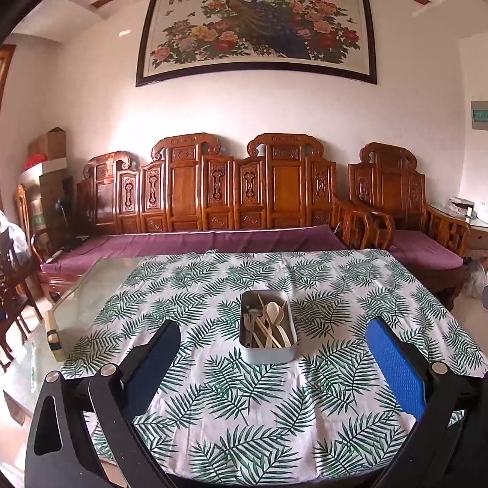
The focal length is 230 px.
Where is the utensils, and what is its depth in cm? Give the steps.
Location: (269, 327)
Edges: (243, 322), (282, 320)
Apparent span = √((282 − 243)² + (322 − 320)²) = 39 px
Actual span ≈ 10.0 cm
Depth = focal length × actual span / apparent span = 230 × 10.0 / 39 = 59.0 cm
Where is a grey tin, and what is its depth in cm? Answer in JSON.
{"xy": [268, 351], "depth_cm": 44.0}
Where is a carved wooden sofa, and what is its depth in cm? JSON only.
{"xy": [237, 199], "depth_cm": 150.9}
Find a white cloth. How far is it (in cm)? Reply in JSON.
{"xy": [259, 405], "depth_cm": 36.5}
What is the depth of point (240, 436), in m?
0.305
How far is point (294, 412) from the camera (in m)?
0.353
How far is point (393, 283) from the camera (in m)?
0.744
